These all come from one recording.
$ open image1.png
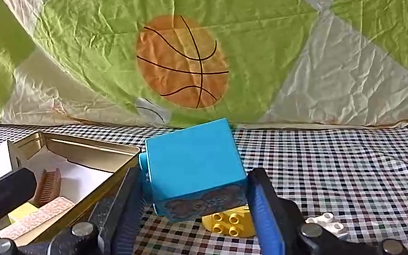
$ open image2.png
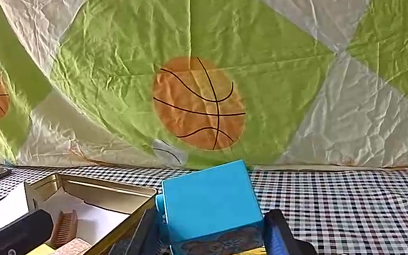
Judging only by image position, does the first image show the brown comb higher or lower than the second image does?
Higher
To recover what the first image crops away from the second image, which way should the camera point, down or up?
Up
